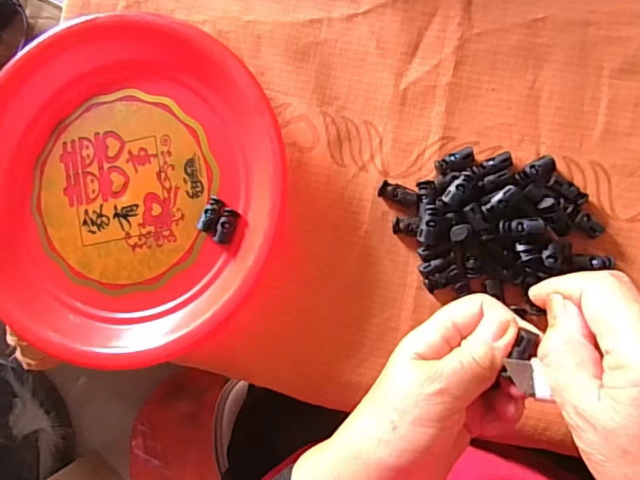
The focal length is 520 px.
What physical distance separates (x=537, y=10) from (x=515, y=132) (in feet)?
0.29

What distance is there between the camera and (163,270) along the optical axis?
39.0 centimetres

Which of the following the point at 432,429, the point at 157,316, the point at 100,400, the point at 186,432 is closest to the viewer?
the point at 432,429

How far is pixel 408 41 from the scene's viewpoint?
40.1 centimetres

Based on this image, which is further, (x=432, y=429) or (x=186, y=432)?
(x=186, y=432)

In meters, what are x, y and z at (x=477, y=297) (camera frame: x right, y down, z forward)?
(0.087, 0.033, 0.298)

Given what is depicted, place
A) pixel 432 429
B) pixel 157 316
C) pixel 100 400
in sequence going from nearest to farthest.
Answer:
pixel 432 429, pixel 157 316, pixel 100 400

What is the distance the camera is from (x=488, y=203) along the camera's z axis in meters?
0.37

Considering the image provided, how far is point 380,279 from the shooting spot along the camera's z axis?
38.9 centimetres

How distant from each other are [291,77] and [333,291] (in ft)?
0.55

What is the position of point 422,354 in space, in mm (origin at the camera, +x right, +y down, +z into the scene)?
(53, 61, 277)

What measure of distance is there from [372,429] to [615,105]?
28.5 centimetres

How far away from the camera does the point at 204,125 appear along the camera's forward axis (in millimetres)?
395

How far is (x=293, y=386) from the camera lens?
1.281 feet

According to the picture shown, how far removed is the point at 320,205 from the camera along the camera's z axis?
396 mm

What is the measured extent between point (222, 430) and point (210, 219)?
10.56 inches

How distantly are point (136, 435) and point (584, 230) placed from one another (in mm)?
771

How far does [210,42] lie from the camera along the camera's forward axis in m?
0.37

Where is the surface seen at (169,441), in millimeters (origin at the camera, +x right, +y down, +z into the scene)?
(-253, 337, 836)

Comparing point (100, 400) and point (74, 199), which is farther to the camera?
point (100, 400)

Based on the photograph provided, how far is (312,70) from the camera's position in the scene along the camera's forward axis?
1.325 feet

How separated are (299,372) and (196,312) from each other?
90 mm

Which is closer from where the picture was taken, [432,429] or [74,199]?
[432,429]
